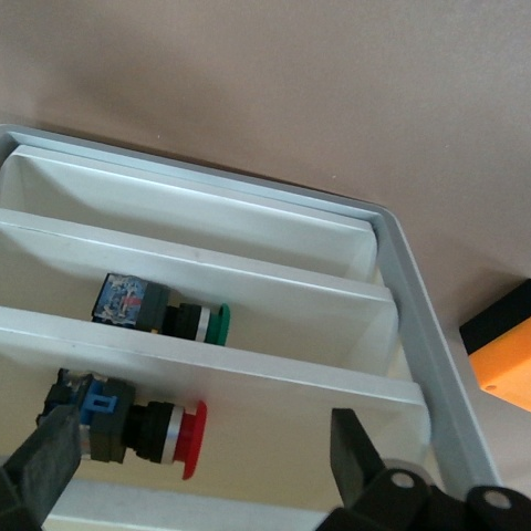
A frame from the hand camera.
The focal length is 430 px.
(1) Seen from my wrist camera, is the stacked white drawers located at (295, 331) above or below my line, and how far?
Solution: up by 1.4 centimeters
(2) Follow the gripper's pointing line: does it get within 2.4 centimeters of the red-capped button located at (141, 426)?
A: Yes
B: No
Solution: B
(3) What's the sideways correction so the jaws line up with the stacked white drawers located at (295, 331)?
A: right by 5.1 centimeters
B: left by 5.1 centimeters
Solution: A
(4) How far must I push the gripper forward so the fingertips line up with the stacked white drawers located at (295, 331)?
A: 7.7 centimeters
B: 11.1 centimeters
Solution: B
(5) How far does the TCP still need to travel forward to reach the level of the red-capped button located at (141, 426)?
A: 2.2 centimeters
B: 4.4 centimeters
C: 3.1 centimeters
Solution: B
